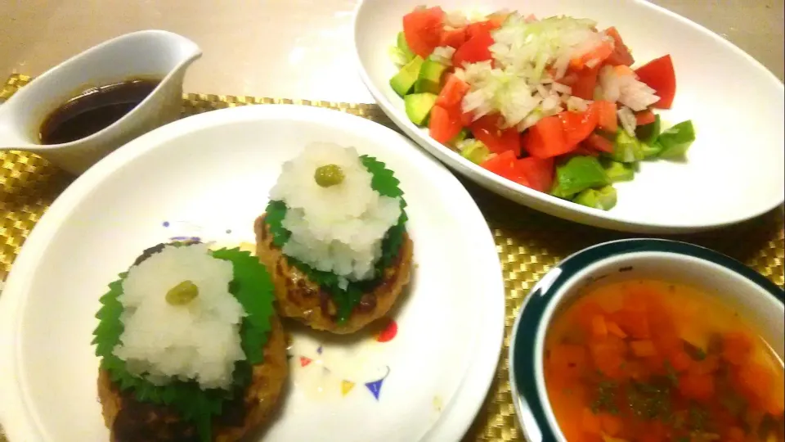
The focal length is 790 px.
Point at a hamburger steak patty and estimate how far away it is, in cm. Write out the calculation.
Location: (317, 299)
Endpoints: (273, 279), (396, 299)
Size in the image = √((396 - 273)² + (299 - 279)²) = 125 px
Real size ≈ 6.2 cm
Depth = focal length · real size / size in the image = 790 · 6.2 / 125 = 39.2 cm
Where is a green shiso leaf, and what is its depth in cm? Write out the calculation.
Location: (388, 243)
Endpoints: (315, 281), (398, 181)
Size in the image = √((398 - 315)² + (281 - 181)²) = 130 px
Real size ≈ 6.6 cm
Depth = focal length · real size / size in the image = 790 · 6.6 / 130 = 40.1 cm
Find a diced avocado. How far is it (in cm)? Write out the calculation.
Location: (579, 176)
Endpoints: (551, 191), (602, 167)
Size in the image = √((602 - 551)² + (191 - 167)²) = 56 px
Real size ≈ 3.2 cm
Depth = focal length · real size / size in the image = 790 · 3.2 / 56 = 45.1 cm
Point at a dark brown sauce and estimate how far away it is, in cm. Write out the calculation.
Location: (94, 110)
Endpoints: (39, 137), (159, 80)
Size in the image = √((159 - 39)² + (137 - 80)²) = 133 px
Real size ≈ 7.7 cm
Depth = focal length · real size / size in the image = 790 · 7.7 / 133 = 45.7 cm
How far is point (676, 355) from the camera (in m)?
0.347
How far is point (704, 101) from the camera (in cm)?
51.5
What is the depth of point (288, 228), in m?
0.386
